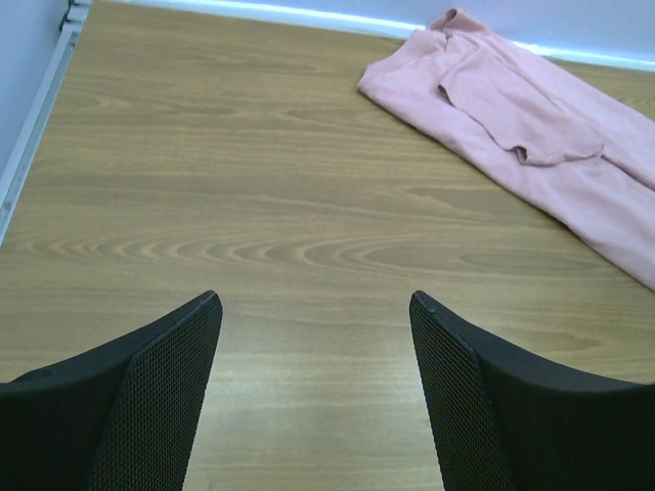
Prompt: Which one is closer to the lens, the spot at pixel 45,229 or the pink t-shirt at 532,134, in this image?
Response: The spot at pixel 45,229.

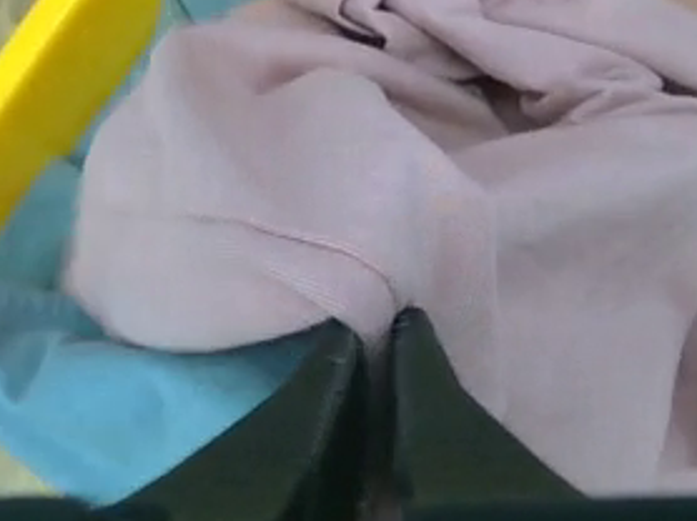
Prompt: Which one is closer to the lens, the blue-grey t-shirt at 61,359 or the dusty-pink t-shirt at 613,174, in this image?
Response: The dusty-pink t-shirt.

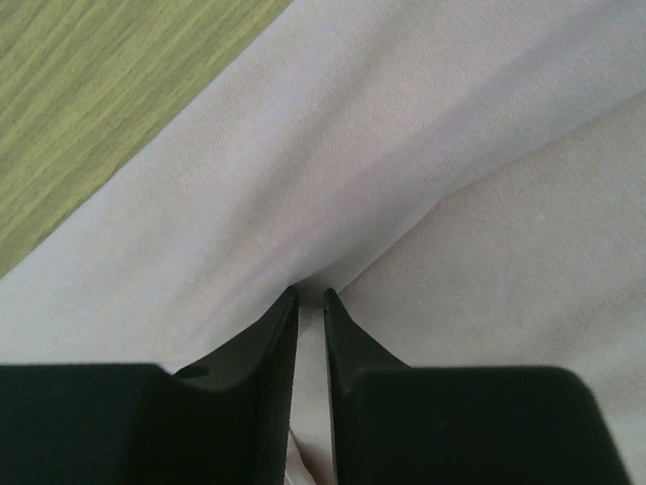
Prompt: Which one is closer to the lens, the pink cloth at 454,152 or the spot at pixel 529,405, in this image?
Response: The spot at pixel 529,405.

